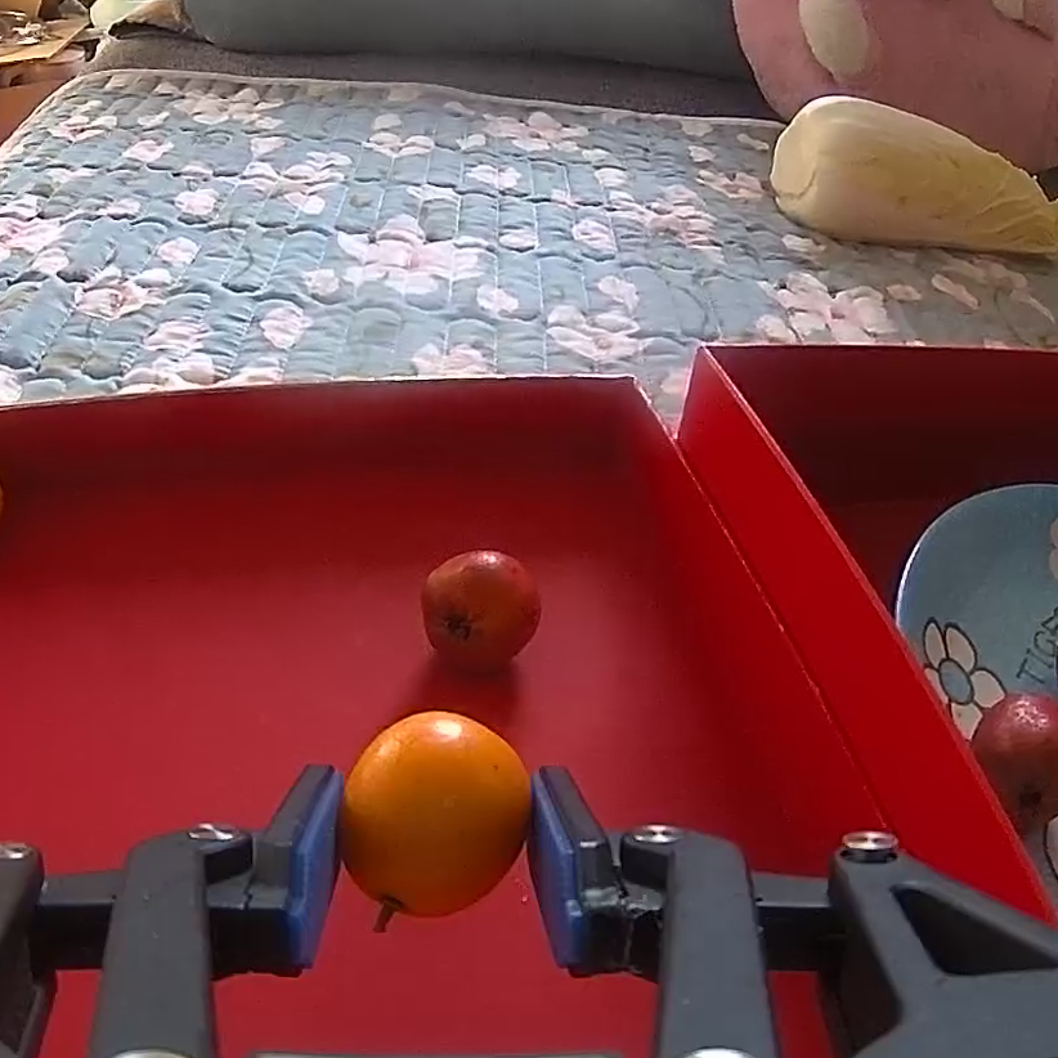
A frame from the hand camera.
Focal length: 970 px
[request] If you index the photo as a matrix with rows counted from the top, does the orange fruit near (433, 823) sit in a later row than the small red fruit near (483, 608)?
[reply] yes
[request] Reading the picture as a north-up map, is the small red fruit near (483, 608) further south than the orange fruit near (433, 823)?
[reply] no
